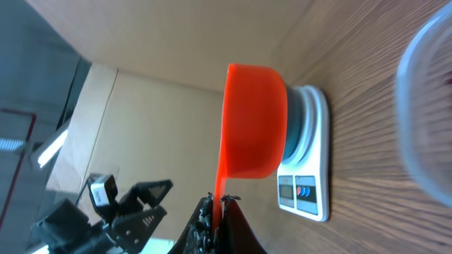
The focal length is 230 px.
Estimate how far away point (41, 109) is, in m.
2.730
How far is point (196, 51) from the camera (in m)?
0.820
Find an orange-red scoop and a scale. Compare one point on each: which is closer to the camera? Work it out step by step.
Orange-red scoop: pixel (255, 103), depth ≈ 10.2 cm
Scale: pixel (304, 200), depth ≈ 35.8 cm
Compare the depths: 10.2 < 35.8
Closer: orange-red scoop
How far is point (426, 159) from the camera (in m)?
0.144
